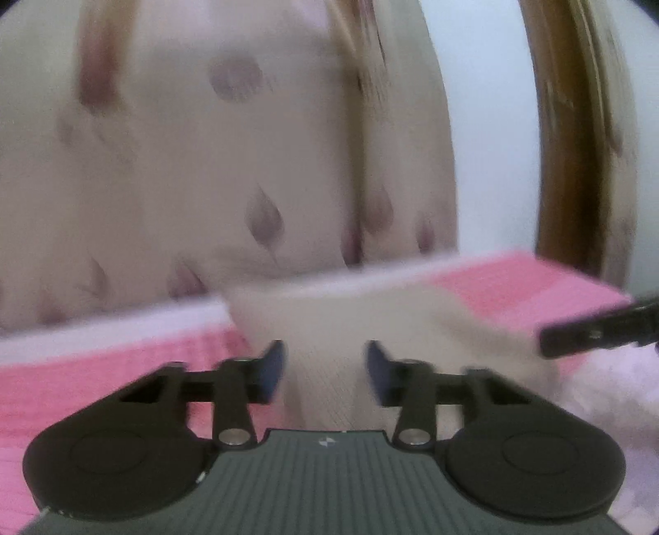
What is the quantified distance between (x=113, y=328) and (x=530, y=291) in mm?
596

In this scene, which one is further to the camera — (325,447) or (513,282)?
(513,282)

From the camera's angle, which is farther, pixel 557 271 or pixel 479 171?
pixel 479 171

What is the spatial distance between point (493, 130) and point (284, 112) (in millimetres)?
505

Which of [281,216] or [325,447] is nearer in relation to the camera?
[325,447]

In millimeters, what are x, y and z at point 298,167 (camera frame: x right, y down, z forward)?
(-45, -165, 457)

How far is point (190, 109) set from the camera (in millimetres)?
359

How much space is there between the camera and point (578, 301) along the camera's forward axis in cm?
31.9

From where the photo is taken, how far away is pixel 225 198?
0.424 metres

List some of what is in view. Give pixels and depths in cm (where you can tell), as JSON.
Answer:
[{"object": "pale cream garment", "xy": [350, 313]}, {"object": "cream curtain", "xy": [185, 165], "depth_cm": 38.4}, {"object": "pink bedspread", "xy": [103, 371], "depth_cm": 24.1}]

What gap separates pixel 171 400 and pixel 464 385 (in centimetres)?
8.7

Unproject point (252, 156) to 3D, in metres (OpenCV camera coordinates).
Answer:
(-0.113, -0.174, 0.423)

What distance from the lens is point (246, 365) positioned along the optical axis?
0.102 m

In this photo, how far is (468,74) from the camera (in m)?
0.521

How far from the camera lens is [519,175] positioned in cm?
66.2

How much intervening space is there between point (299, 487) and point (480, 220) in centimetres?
72.1

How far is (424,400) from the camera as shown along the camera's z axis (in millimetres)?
75

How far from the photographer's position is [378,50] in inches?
15.37
